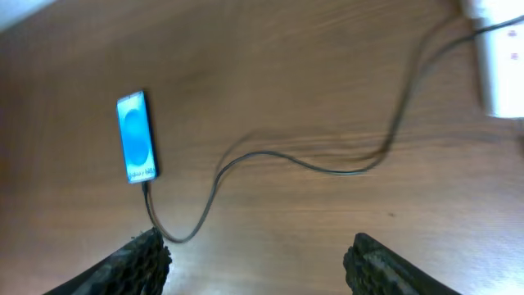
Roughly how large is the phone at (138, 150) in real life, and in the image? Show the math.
Real span ≈ 16.2 cm
Edges: (129, 95), (143, 181)
Span in the image = √((143 − 129)² + (181 − 95)²) = 87 px
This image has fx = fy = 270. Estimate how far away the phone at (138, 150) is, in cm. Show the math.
Depth = focal length × real span ÷ span in the image = 270 × 16.2 ÷ 87 = 50.3 cm
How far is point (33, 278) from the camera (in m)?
0.627
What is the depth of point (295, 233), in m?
0.376
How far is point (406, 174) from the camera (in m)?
0.321
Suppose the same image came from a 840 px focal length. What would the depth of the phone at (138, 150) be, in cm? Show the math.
Depth = focal length × real span ÷ span in the image = 840 × 16.2 ÷ 87 = 156.4 cm
